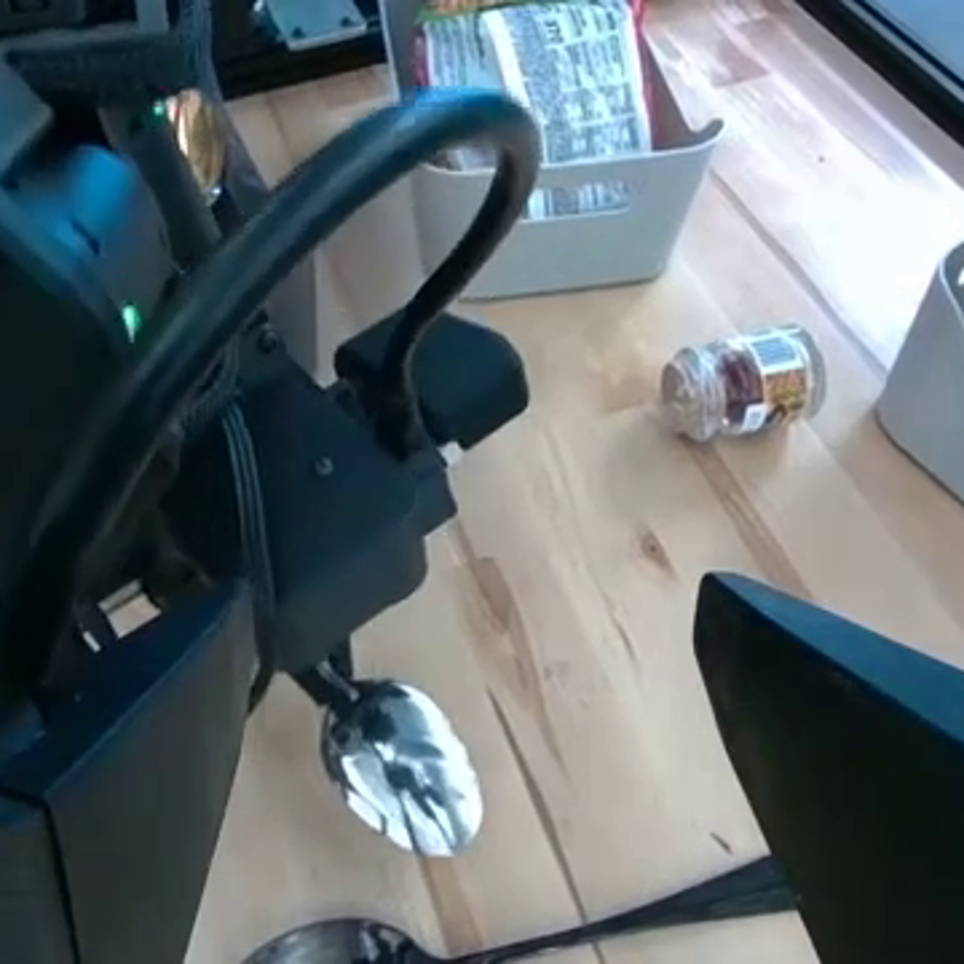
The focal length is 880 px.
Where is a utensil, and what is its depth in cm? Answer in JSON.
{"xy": [394, 753], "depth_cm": 27.2}
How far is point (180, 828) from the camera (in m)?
0.08
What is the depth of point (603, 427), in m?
0.38
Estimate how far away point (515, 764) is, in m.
0.30
